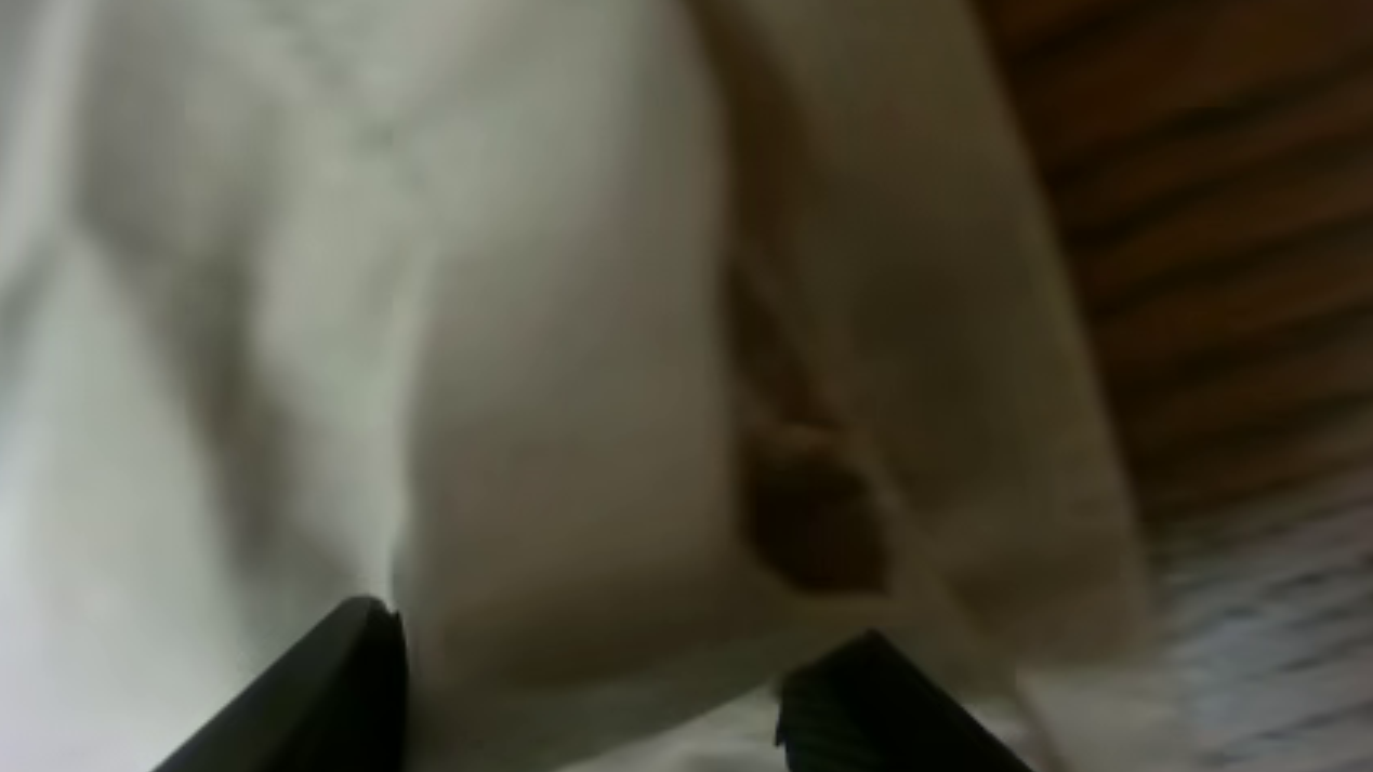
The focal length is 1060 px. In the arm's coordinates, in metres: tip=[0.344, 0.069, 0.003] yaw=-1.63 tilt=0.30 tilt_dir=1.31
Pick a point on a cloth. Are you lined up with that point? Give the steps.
Cloth: pixel (300, 193)
Where the gripper would land: (589, 658)
Error right in the picture ≈ -0.029 m
Error up in the picture ≈ 0.039 m
Picture right, in the arm's axes = (cos(yaw), sin(yaw)) = (cos(-1.63), sin(-1.63)) = (-0.059, -0.998)
Picture up, in the arm's axes = (-sin(yaw), cos(yaw)) = (0.998, -0.059)
Move = error right × picture right + error up × picture up = -0.029 × (-0.059, -0.998) + 0.039 × (0.998, -0.059) = (0.041, 0.027) m
Target = tip + move = (0.344, 0.069) + (0.041, 0.027) = (0.385, 0.096) m
Distance to move = √(0.041² + 0.027²) = 0.049 m
Lined up (within 0.02 m)? 0.049 ≥ 0.02, so no
